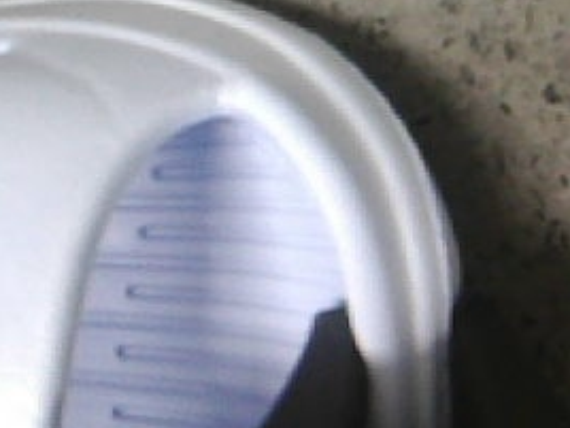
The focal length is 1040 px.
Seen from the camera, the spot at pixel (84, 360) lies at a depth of 5.7 inches.
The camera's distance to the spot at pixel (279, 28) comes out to 5.2 inches.
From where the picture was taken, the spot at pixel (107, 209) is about 4.8 inches away.
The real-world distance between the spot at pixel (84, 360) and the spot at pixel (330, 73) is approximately 2.1 inches.
